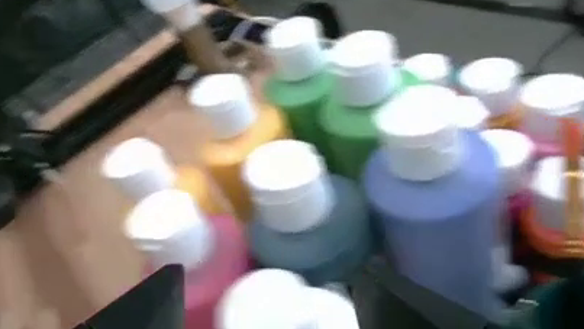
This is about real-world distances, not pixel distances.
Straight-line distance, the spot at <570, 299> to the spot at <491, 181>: 4.7 cm.
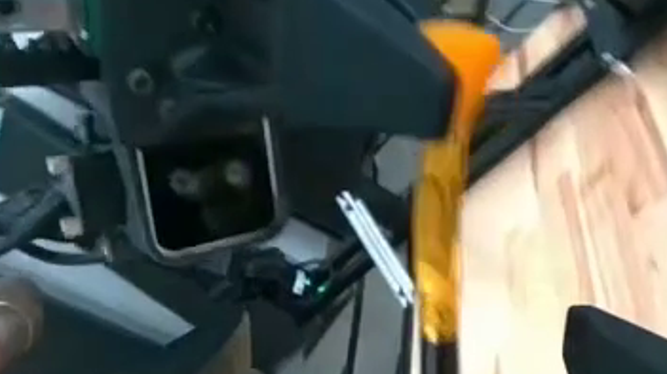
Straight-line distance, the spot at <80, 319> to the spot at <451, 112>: 227.1 cm.
